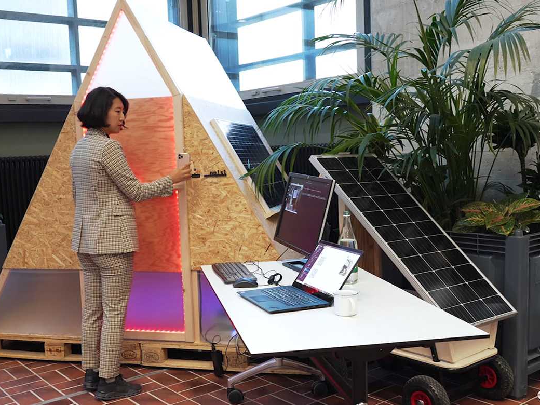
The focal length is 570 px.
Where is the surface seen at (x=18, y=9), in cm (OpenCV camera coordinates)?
(-250, -193, 553)

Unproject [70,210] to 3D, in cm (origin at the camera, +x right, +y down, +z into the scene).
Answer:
(-134, 5, 374)

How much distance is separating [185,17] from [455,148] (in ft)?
14.1

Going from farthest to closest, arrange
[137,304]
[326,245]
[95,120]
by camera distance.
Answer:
[137,304] → [95,120] → [326,245]

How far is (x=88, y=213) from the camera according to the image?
3.14 m

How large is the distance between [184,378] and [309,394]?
800mm

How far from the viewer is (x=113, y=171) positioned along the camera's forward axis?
3.08 meters

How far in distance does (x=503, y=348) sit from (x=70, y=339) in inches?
105

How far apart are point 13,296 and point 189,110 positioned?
6.09 feet

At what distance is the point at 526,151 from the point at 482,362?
1265mm

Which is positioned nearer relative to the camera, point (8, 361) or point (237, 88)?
point (8, 361)

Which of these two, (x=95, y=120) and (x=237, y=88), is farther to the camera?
(x=237, y=88)

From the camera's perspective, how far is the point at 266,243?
11.4 ft

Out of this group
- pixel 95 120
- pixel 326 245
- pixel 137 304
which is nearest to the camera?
pixel 326 245

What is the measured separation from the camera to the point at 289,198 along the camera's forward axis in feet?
10.1

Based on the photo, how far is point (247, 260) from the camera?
351 centimetres

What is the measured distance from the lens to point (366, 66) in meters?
4.81

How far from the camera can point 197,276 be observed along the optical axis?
357 centimetres

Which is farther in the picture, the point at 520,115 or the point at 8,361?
the point at 8,361

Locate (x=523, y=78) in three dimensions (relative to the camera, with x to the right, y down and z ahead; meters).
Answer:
(1.61, -0.79, 3.73)

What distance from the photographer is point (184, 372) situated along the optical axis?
3.59 metres

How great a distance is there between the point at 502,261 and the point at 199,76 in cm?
228

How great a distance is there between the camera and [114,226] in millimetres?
3129
